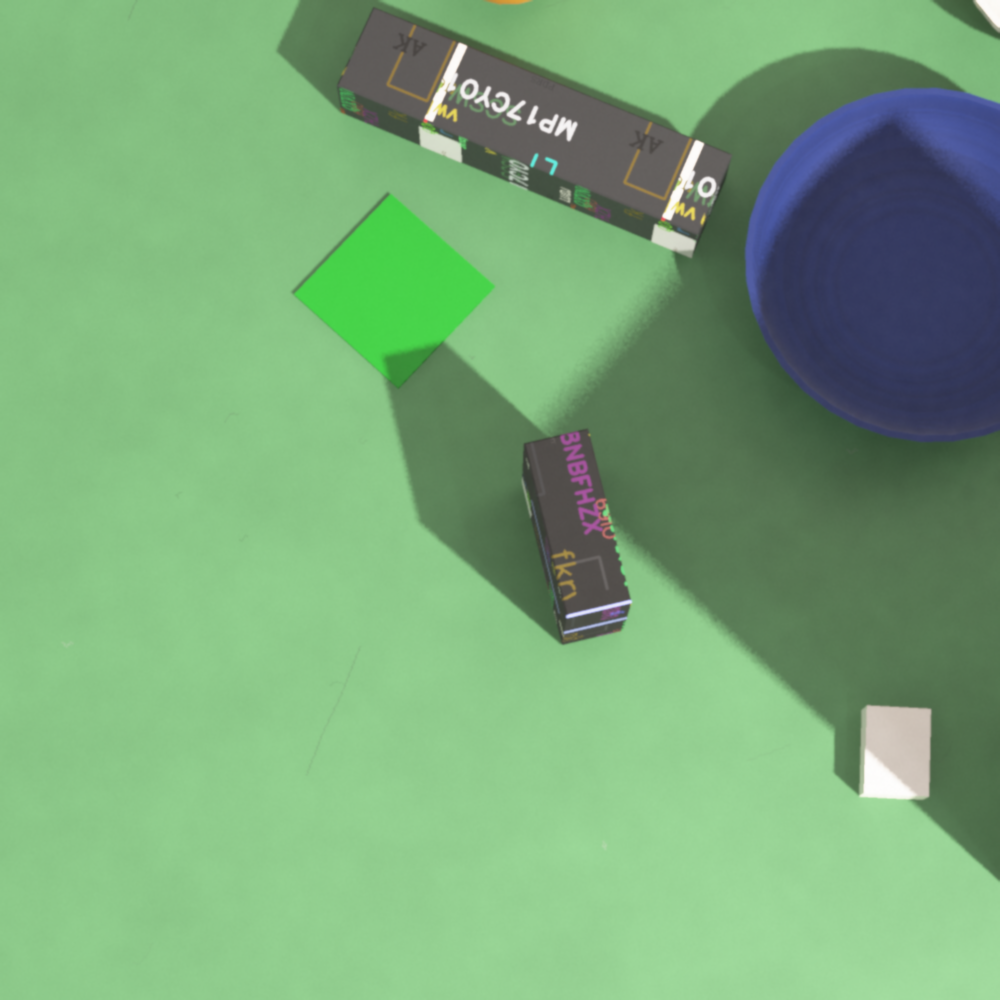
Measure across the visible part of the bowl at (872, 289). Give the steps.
Real size ≈ 15.6 cm
Edge pixels: (872, 95), (872, 430)
Size in the image = 430 - 95 = 335 px
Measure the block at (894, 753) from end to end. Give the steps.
Real size ≈ 4.0 cm
Edge pixels: (894, 797), (896, 707)
Size in the image = sqrt((896 - 894)^2 + (797 - 707)^2) = 90 px
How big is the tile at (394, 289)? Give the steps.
Real size ≈ 6.6 cm
Edge pixels: (348, 342), (441, 238)
Size in the image = sqrt((441 - 348)^2 + (342 - 238)^2) = 140 px
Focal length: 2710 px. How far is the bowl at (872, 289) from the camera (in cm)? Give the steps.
Depth = focal length * real size / size in the image = 2710 * 15.6 / 335 = 126.2 cm
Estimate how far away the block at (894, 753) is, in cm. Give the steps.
Depth = focal length * real size / size in the image = 2710 * 4.0 / 90 = 120.4 cm
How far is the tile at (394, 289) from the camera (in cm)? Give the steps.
Depth = focal length * real size / size in the image = 2710 * 6.6 / 140 = 127.8 cm
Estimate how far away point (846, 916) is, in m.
1.21
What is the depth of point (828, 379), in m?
1.23
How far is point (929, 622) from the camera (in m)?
1.23
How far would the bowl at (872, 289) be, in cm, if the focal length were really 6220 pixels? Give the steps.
Depth = focal length * real size / size in the image = 6220 * 15.6 / 335 = 289.6 cm
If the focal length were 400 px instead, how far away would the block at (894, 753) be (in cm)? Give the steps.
Depth = focal length * real size / size in the image = 400 * 4.0 / 90 = 17.8 cm
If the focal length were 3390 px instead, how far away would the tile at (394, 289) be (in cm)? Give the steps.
Depth = focal length * real size / size in the image = 3390 * 6.6 / 140 = 159.8 cm
